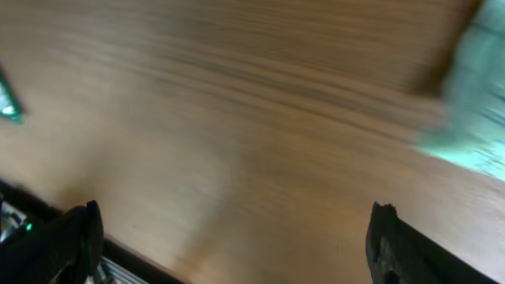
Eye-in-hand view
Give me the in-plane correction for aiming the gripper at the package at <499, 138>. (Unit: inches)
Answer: right: 3.7 inches / up: 0.4 inches
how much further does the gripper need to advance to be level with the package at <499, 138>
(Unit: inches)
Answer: 1.2 inches
